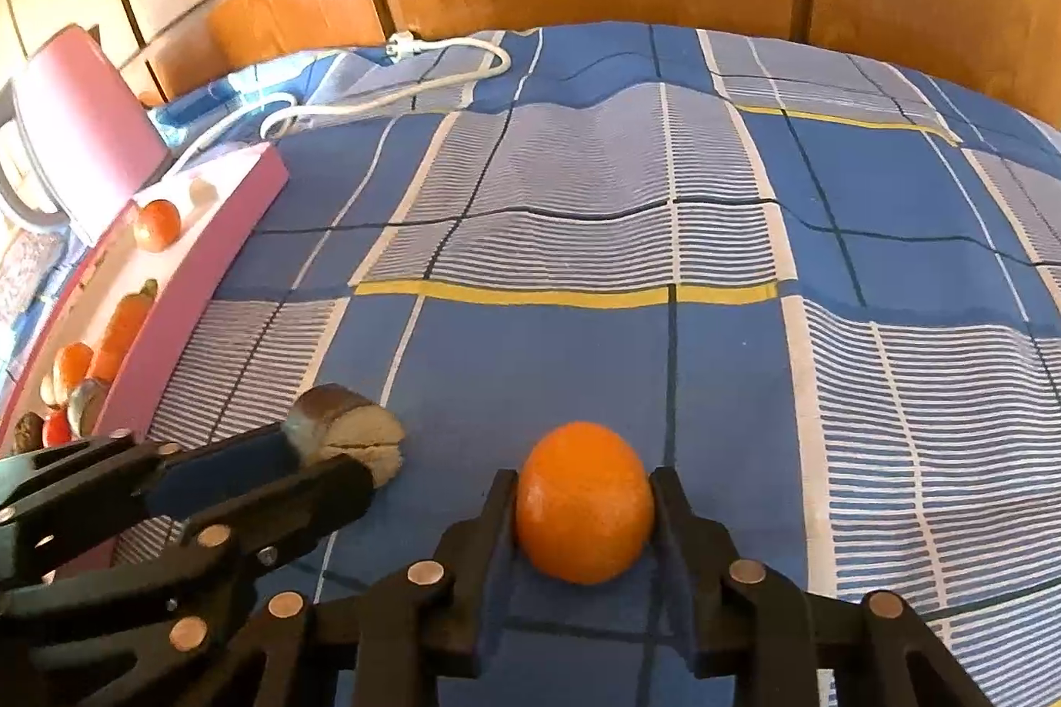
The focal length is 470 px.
How wide should I open the fingers to get around the orange fruit at column 584, row 511? A rough figure will do. Use a full sentence.
Answer:
Width-wise, the orange fruit at column 584, row 511 comes in at 3 cm.
Find the real distance, not the image one, between the blue checked bedsheet at column 845, row 289 and the orange fruit at column 584, row 511. A rough figure will do. Use a full sentence.
Answer:
The straight-line distance between the blue checked bedsheet at column 845, row 289 and the orange fruit at column 584, row 511 is 13 cm.
